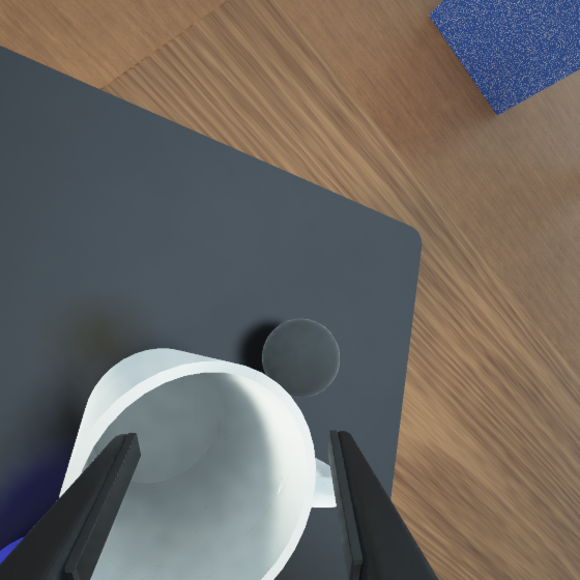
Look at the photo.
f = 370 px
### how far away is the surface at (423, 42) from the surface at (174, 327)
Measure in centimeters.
About 182.6cm.

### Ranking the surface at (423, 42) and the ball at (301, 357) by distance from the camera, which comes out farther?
The surface at (423, 42).

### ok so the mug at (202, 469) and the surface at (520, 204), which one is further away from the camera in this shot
The surface at (520, 204).

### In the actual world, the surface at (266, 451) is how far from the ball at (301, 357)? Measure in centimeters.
About 5.3cm.

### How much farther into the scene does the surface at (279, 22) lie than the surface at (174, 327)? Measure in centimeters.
About 5.1cm.

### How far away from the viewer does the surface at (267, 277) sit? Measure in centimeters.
About 22.4cm.

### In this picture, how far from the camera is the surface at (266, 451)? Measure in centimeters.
About 14.0cm.

